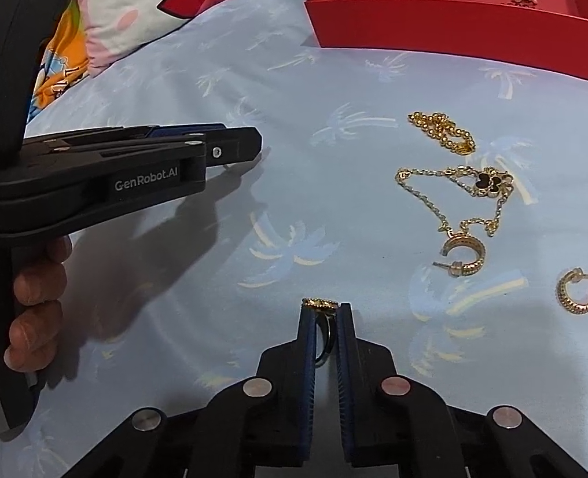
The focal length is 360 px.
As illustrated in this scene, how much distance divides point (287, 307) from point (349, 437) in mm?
76

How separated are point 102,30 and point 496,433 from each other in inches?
27.56

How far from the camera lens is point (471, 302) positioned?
119mm

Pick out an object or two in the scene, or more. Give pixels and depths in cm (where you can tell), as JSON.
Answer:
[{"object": "gold chain bracelet", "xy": [442, 130]}, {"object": "black clover", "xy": [484, 181], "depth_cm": 14.9}, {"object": "gold ring", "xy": [320, 305]}]

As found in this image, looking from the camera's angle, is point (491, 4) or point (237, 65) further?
point (237, 65)

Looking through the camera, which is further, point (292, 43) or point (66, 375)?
point (292, 43)

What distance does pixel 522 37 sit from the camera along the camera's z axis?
0.185m

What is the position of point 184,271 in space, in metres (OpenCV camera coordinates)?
(-0.053, 0.016, 0.168)

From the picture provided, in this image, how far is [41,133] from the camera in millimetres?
424

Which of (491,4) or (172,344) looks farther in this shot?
(491,4)

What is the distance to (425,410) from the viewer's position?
0.068 meters

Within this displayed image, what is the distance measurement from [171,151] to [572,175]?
0.595 ft

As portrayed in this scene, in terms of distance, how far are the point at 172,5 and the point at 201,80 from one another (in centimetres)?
31.3

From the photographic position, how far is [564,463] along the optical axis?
0.046 meters

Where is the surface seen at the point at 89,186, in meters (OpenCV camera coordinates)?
(-0.063, -0.015, 0.096)

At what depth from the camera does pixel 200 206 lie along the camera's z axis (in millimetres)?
195

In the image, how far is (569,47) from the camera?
16.6 centimetres

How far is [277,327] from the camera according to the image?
0.136 metres
